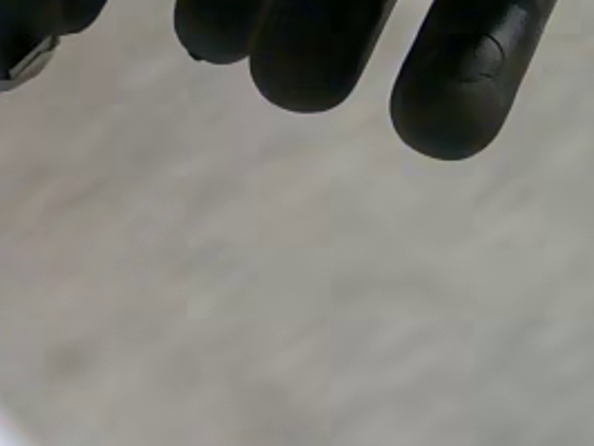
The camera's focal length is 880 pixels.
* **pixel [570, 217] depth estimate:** 23.2 inches
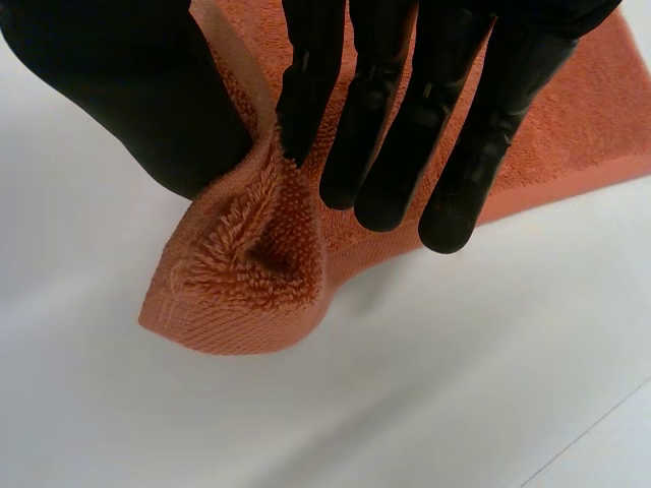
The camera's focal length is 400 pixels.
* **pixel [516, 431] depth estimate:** 9.2 inches
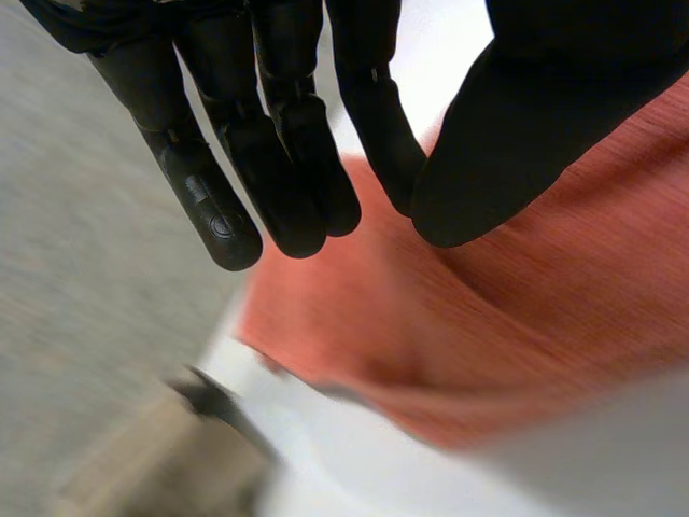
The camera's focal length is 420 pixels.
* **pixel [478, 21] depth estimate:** 14.4 inches
